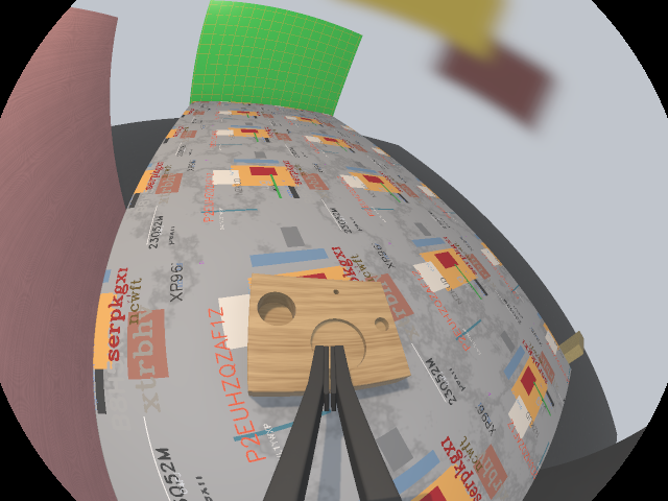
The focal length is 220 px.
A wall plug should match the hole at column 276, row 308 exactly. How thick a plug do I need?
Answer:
2.5 centimeters
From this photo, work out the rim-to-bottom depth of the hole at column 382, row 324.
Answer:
0.5 centimeters
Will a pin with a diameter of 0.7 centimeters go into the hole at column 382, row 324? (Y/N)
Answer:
Y
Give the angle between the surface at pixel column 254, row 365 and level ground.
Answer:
1 deg
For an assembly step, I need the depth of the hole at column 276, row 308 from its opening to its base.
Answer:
1.4 centimeters
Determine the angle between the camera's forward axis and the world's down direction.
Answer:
49 deg
